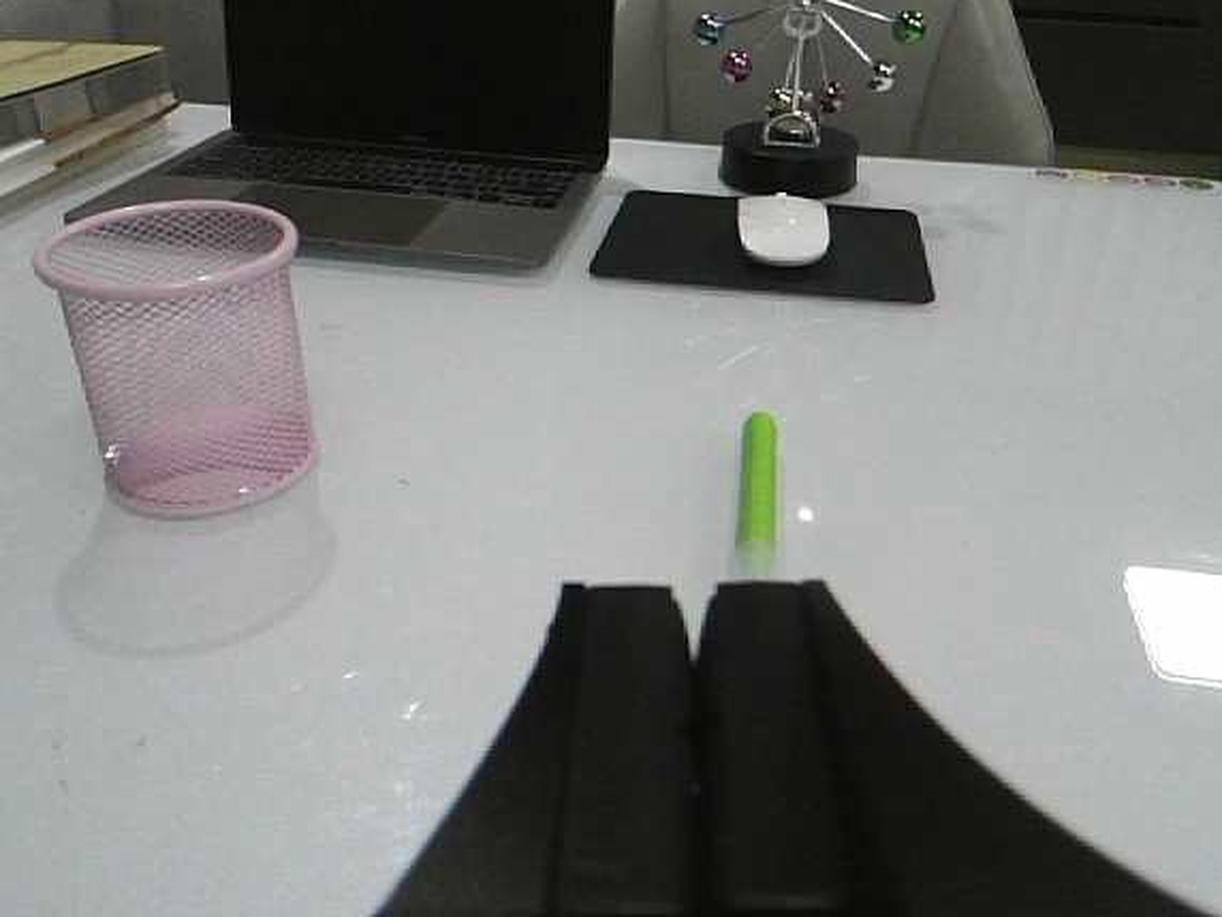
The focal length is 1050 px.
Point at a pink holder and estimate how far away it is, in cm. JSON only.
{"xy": [174, 287], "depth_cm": 36.6}
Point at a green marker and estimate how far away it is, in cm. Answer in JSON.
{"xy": [757, 522], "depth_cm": 39.9}
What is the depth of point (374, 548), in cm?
39.9
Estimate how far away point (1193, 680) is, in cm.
35.4
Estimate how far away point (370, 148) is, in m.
0.803
